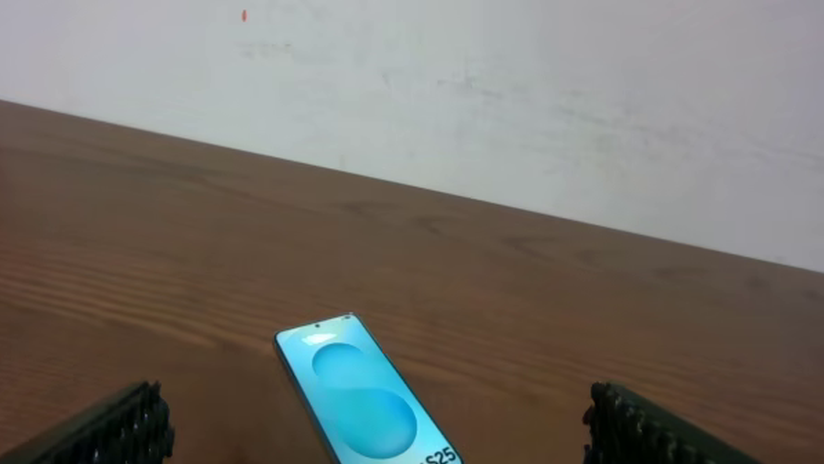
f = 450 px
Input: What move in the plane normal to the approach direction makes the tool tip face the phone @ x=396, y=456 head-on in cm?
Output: Right: 0.7 cm; down: 15.0 cm.
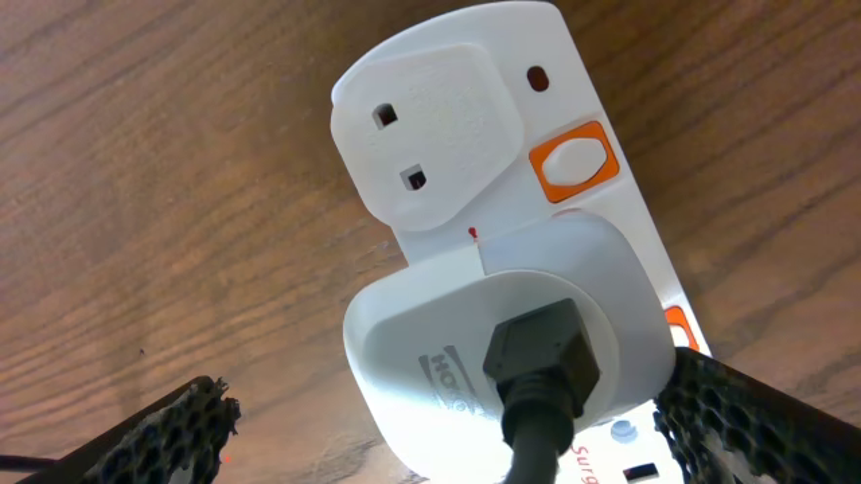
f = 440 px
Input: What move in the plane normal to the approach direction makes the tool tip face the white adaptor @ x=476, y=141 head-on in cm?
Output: Right: 1.3 cm; up: 4.7 cm.
